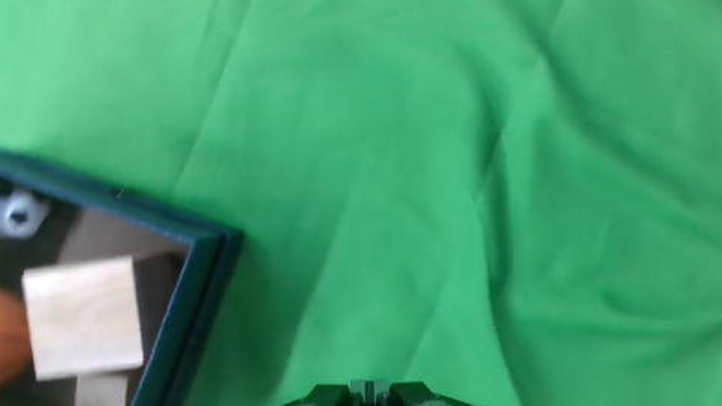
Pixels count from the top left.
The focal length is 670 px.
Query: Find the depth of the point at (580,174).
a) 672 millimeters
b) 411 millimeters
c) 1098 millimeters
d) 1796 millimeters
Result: b) 411 millimeters
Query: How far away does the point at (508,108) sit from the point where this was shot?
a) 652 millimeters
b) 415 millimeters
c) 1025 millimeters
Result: b) 415 millimeters
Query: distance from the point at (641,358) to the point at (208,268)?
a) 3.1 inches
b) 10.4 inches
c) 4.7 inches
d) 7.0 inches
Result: b) 10.4 inches
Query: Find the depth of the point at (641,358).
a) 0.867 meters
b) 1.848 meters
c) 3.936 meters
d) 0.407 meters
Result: d) 0.407 meters
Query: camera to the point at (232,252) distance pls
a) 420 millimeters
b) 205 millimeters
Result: a) 420 millimeters
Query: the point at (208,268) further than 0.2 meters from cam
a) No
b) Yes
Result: b) Yes
